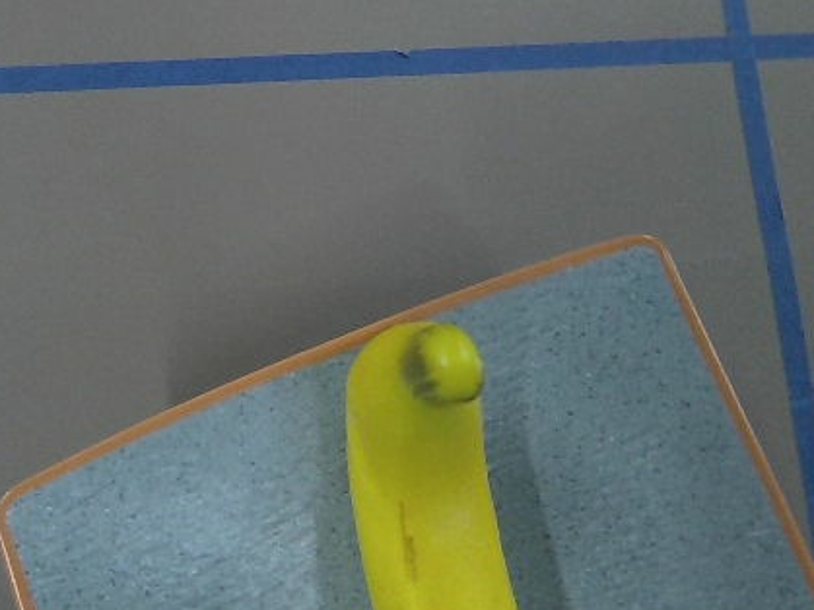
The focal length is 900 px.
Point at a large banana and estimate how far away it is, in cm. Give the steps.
Pixel: (430, 542)
Edges: (360, 545), (495, 521)
Apparent size = √((495 − 360)² + (545 − 521)²) = 137 px
Physical size ≈ 3.6 cm
Depth = focal length × physical size ÷ apparent size = 900 × 3.6 ÷ 137 = 23.6 cm
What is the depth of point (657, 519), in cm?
26.9
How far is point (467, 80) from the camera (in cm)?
34.1
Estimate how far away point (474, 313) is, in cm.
26.8
